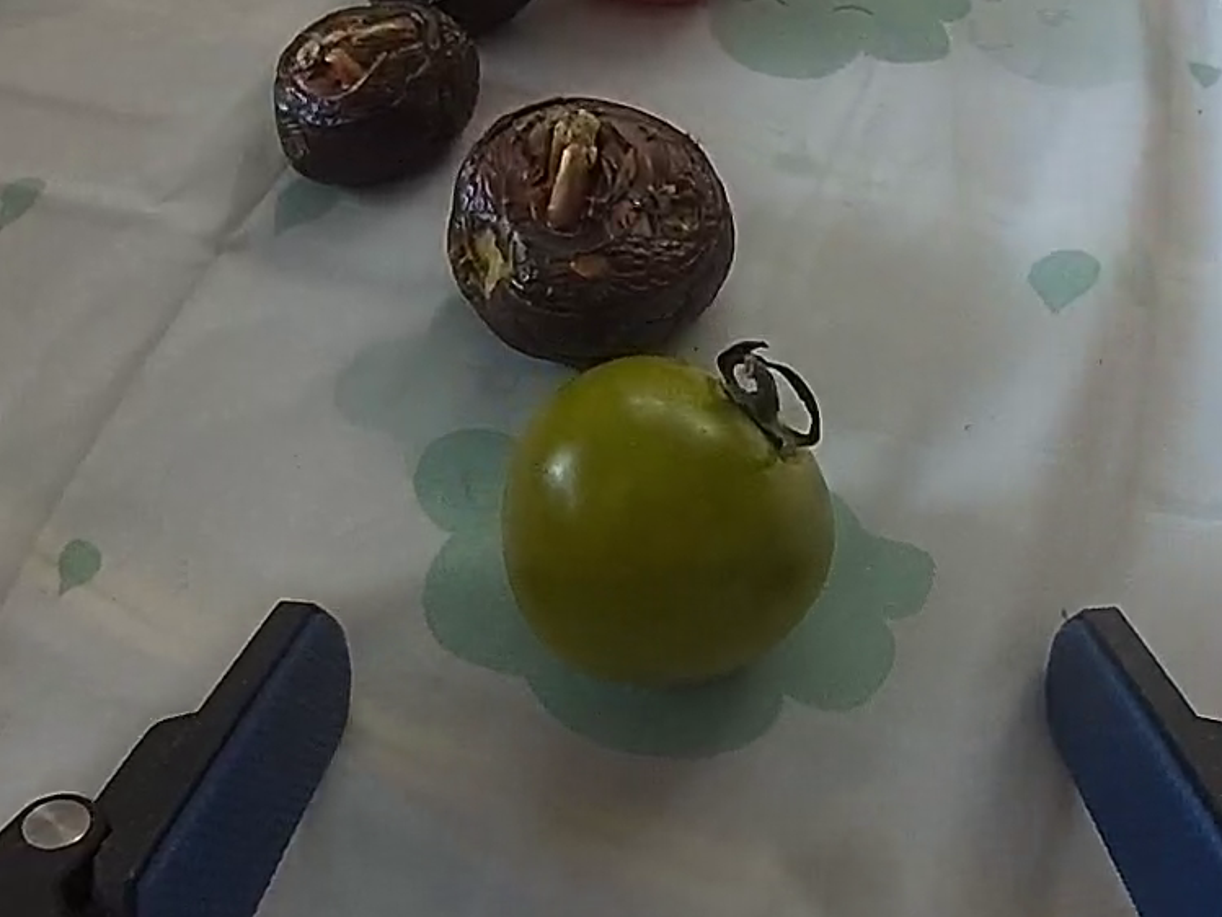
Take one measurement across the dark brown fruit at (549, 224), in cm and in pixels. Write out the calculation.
Actual size ≈ 4.0 cm
Edge pixels: (449, 199), (729, 269)
Size in the image = √((729 − 449)² + (269 − 199)²) = 289 px
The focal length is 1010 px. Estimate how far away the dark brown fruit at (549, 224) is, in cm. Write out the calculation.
Depth = focal length × actual size / size in the image = 1010 × 4.0 / 289 = 14.0 cm
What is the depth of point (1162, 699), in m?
0.091
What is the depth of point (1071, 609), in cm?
12.4
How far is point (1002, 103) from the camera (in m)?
0.178
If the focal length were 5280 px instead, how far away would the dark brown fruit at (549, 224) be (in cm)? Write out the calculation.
Depth = focal length × actual size / size in the image = 5280 × 4.0 / 289 = 73.1 cm
